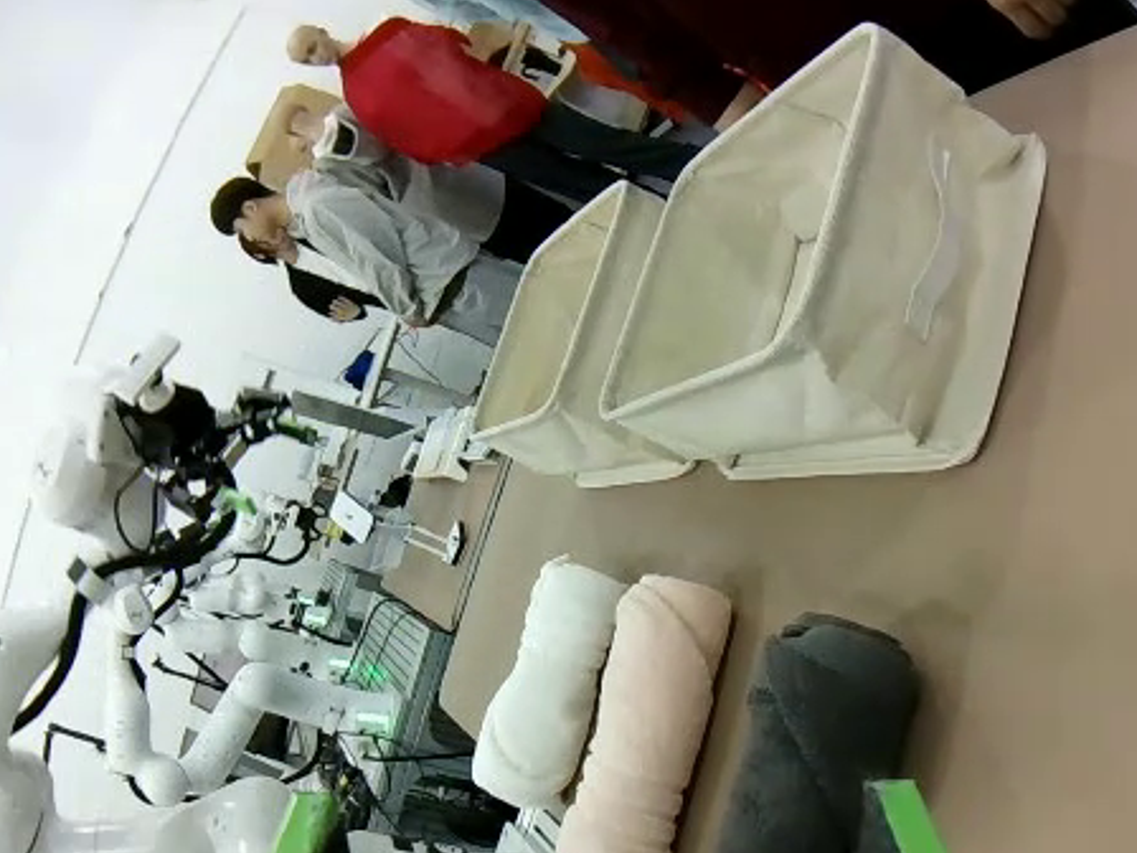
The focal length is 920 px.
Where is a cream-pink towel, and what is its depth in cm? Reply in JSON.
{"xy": [645, 729], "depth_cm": 59.3}
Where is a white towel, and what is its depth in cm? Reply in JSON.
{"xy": [541, 676], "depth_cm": 75.7}
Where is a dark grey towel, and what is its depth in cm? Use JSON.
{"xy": [800, 806], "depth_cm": 41.7}
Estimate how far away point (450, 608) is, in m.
2.26
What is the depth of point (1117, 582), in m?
0.36
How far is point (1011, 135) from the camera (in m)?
0.47
